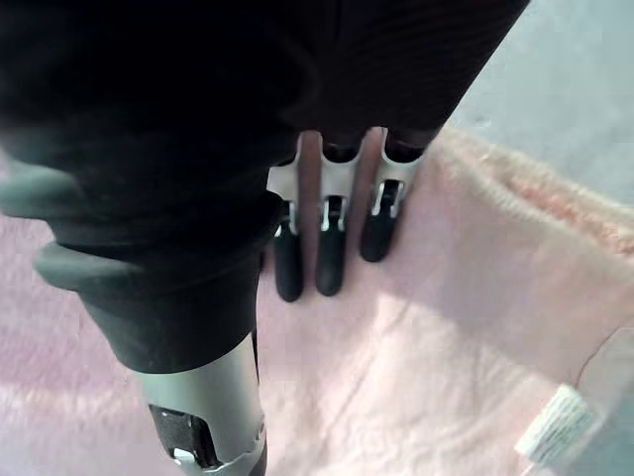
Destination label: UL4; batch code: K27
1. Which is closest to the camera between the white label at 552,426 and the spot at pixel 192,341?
The spot at pixel 192,341
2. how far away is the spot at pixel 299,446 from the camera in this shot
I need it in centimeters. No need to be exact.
Approx. 17 cm
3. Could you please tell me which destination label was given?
The destination label is UL4.
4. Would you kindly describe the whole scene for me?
Dark mechanical parts with silver sections fill the top and left of the view, and three slim black-tipped fingers point downwards. Beneath them lies a pale pink cloth with a small tag near the lower right. A plain, greyish surface is visible in the top right corner, and light and shadow fall across the fabric.
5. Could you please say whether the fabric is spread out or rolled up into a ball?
The fabric is spread out, with some gentle creases.
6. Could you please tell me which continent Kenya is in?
Kenya is in Africa.
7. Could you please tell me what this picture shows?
It shows a black and silver robotic hand or gripper over a soft, pale pink cloth.
